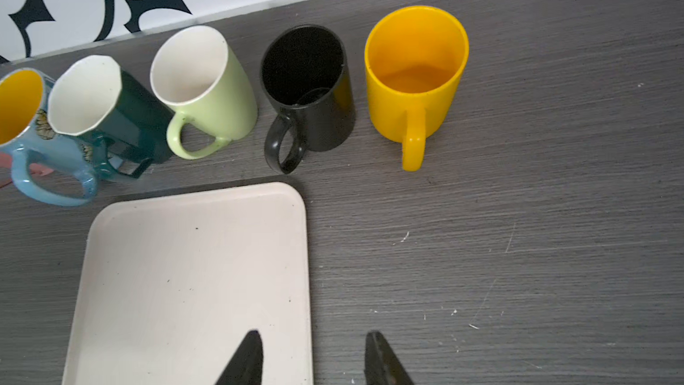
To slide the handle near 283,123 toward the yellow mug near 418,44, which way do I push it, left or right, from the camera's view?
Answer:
Right.
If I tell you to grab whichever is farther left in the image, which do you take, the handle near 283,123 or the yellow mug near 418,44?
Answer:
The handle.
